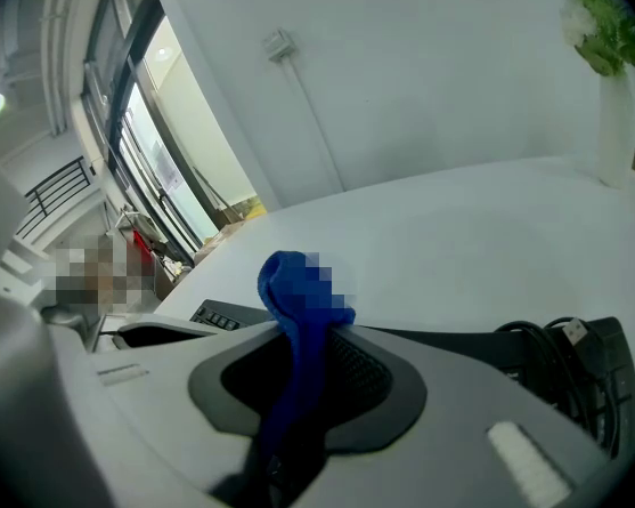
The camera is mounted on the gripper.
Is it the point at (172, 274) or the point at (193, 106) that's closer to the camera? -> point at (193, 106)
Is the distance from the camera to the point at (420, 192) greater than the distance to the point at (202, 201)? (Y/N) -> N.
Depth of the point at (246, 102) from the viewer? (in mm) Just the number. -> 442
Now find how far the point at (193, 106) is from the point at (423, 296). (in mm) Just the number. -> 1539
Not the pixel distance, the real one: how far is the point at (180, 272) from the point at (246, 102)? (in mm) Just the number. -> 2735
what depth is the point at (423, 296) at
(in mm) Just the number. -> 148
Depth estimate for the point at (180, 272), please. (in mm) Just the number. -> 2251
